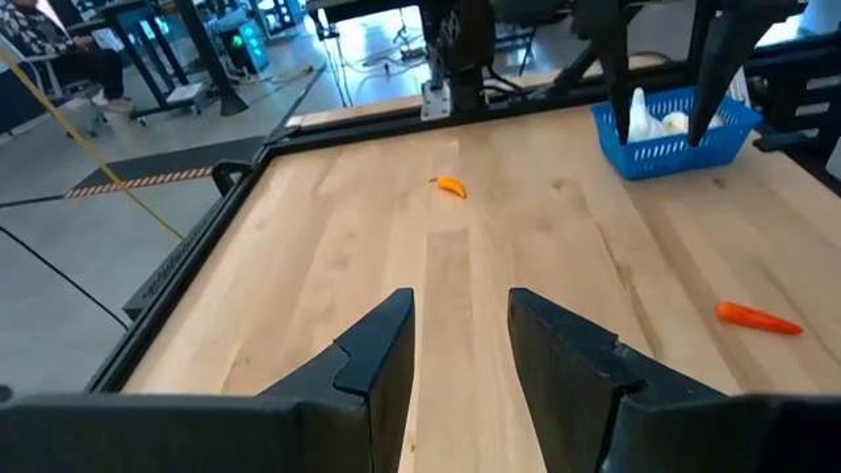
In the pointing direction, the distance still to close between the jaws and the carrot near <737, 314> is 7.7 in.
In this camera frame, the fingers aim at the carrot near <737, 314> once they move down.
The side of the gripper that the carrot near <737, 314> is on is the right.
